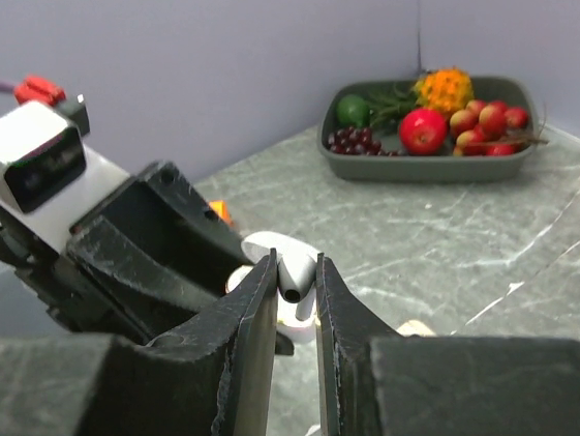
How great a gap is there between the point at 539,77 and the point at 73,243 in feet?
2.57

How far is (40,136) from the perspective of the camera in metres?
0.19

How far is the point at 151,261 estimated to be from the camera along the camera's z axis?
0.22 m

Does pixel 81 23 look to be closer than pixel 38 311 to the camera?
Yes

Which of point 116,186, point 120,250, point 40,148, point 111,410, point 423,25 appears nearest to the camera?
point 111,410

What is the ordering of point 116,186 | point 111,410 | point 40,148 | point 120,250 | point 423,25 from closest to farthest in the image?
1. point 111,410
2. point 40,148
3. point 120,250
4. point 116,186
5. point 423,25

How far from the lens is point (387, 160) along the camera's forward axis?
0.63 metres

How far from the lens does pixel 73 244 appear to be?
0.663 feet

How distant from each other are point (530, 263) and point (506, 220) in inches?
3.17

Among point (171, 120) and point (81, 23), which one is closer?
point (81, 23)

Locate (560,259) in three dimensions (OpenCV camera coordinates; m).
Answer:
(0.355, 0.054, 0.510)

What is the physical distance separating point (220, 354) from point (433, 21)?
941mm

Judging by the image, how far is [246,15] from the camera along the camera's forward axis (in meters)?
0.69

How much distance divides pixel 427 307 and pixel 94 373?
1.696ft

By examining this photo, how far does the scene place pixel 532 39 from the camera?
0.67 meters

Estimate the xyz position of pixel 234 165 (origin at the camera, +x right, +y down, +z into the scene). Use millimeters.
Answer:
(-109, -104, 807)

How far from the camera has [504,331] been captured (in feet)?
1.51

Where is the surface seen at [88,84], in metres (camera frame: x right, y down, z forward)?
(-0.313, -0.207, 0.643)

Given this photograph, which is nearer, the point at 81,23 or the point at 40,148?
the point at 40,148

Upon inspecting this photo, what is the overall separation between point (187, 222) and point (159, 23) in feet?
1.74

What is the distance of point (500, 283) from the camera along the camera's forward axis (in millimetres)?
506

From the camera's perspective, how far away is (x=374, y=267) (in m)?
0.56

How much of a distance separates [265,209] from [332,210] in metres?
0.12
